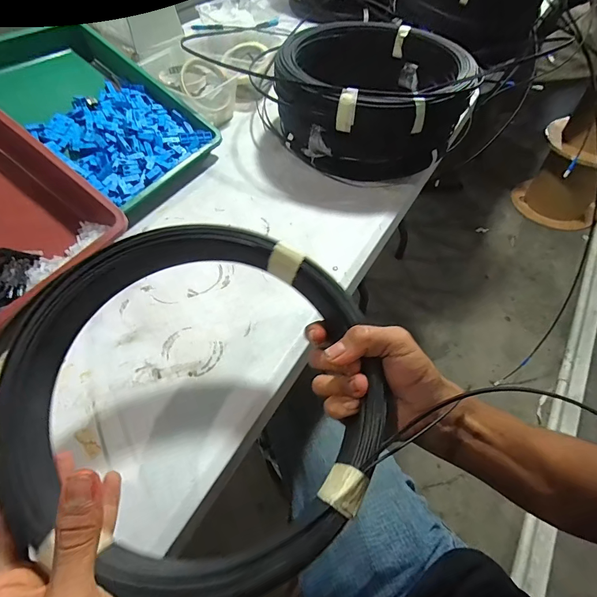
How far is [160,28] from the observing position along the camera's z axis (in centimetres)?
62.4

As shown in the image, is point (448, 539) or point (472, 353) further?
point (472, 353)

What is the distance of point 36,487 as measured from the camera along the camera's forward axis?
0.219 m

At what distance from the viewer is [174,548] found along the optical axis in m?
0.287

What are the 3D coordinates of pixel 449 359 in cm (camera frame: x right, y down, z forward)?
(50.4, 20.5, 120.6)

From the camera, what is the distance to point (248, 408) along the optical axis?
1.158 ft

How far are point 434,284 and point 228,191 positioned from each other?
107.4cm

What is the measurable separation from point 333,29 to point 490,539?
3.806 ft

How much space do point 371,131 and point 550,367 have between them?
1.107 metres

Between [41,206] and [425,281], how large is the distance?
1268 mm

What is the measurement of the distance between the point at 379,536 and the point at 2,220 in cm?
58.2

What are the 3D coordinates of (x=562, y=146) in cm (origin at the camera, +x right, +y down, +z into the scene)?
(98.7, -56.6, 137.3)

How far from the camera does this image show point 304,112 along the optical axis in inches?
20.15

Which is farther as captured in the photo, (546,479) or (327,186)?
(327,186)

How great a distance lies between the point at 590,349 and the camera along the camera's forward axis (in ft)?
3.881

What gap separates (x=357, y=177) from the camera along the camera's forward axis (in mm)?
551

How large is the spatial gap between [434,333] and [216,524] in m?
0.881

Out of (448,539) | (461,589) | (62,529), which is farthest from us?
(448,539)

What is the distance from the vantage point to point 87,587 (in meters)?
0.166

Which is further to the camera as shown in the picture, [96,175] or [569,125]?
[569,125]

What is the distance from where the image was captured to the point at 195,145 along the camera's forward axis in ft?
1.853

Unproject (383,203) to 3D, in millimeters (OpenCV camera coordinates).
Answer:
(124, -139, 531)

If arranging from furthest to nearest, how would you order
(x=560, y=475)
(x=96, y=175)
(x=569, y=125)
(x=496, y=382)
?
(x=569, y=125) > (x=496, y=382) > (x=96, y=175) > (x=560, y=475)
